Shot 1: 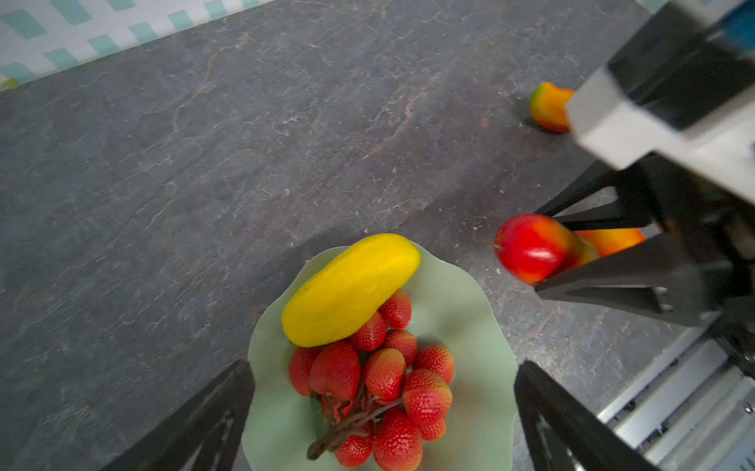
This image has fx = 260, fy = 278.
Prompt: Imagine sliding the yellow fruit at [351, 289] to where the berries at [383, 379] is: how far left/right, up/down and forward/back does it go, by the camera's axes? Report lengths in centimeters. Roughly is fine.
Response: right by 2 cm, down by 7 cm and forward by 1 cm

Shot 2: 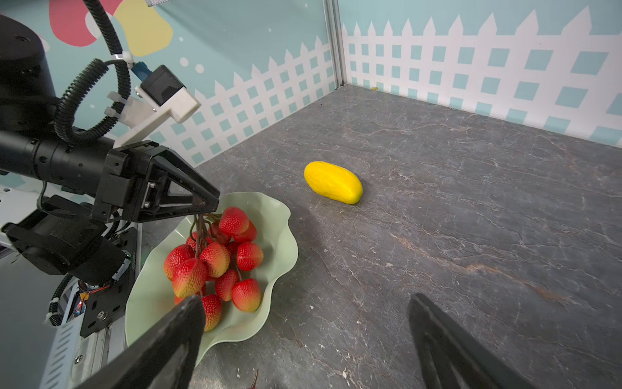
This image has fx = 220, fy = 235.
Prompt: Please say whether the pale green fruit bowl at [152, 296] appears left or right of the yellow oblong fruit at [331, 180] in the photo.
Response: left

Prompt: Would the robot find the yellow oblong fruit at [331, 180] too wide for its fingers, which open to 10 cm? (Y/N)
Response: N

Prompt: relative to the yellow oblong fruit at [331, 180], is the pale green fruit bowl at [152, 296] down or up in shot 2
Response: down

